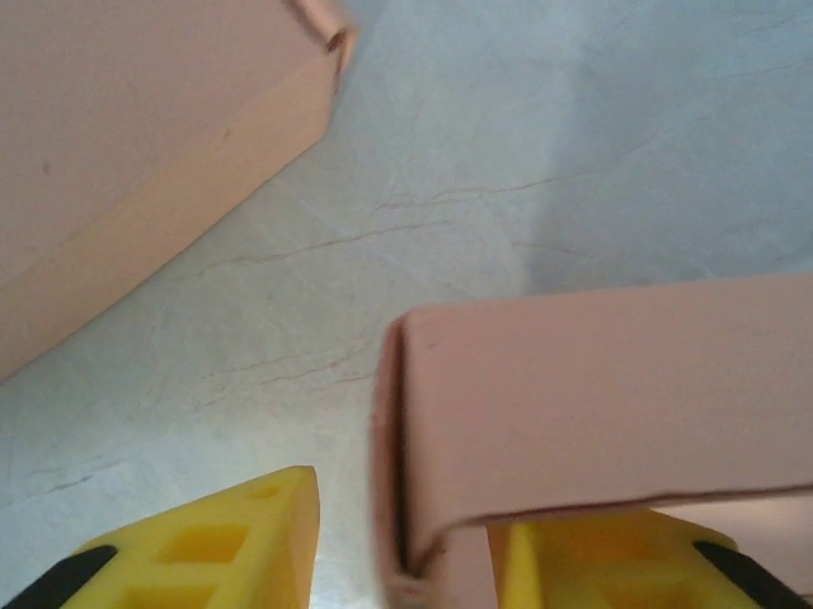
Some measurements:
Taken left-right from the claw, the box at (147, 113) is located 42 millimetres to the left.
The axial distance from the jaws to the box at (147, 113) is 20 millimetres.
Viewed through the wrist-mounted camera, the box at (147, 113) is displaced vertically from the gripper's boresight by 65 millimetres up.
